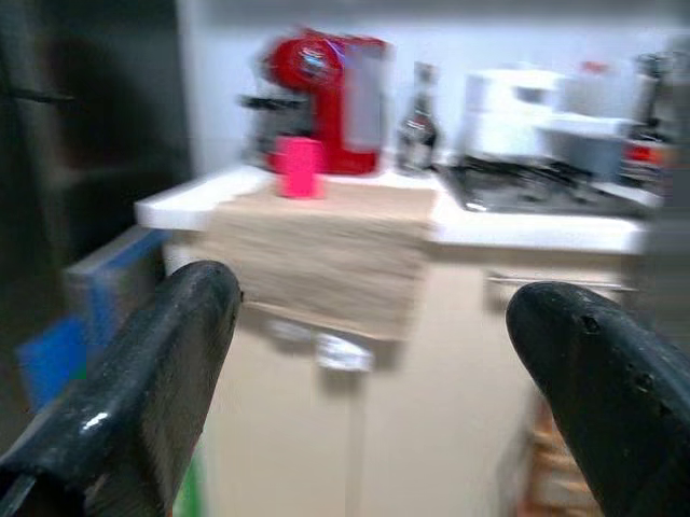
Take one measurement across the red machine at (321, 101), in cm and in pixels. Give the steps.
Actual size ≈ 23.3 cm
Edge pixels: (271, 98), (382, 105)
Size in the image = √((382 − 271)² + (105 − 98)²) = 111 px
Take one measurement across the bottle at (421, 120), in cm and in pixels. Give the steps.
Actual size ≈ 6.9 cm
Edge pixels: (405, 117), (436, 124)
Size in the image = √((436 − 405)² + (124 − 117)²) = 32 px
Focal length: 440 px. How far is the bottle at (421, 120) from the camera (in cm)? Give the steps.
Depth = focal length × actual size ÷ size in the image = 440 × 6.9 ÷ 32 = 94.9 cm
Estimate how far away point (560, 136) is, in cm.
84.7
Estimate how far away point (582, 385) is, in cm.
7.7
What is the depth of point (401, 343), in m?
0.65
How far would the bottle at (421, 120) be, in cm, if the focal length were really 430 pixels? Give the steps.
Depth = focal length × actual size ÷ size in the image = 430 × 6.9 ÷ 32 = 92.7 cm
